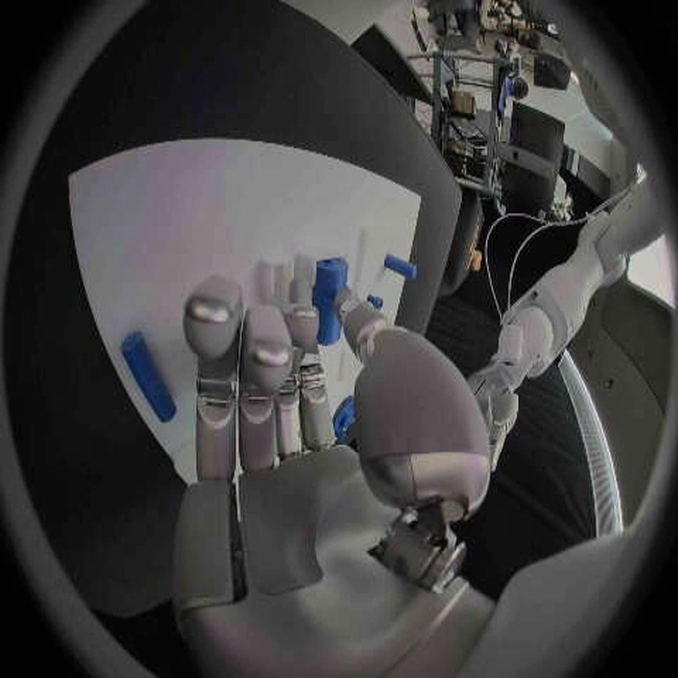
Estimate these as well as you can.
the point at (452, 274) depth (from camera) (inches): 44.9
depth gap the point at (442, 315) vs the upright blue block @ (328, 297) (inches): 68.8
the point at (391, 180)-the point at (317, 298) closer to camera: point at (317, 298)
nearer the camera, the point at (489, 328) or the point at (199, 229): point at (199, 229)
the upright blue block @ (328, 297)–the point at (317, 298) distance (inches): 0.4
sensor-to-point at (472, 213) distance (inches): 36.5
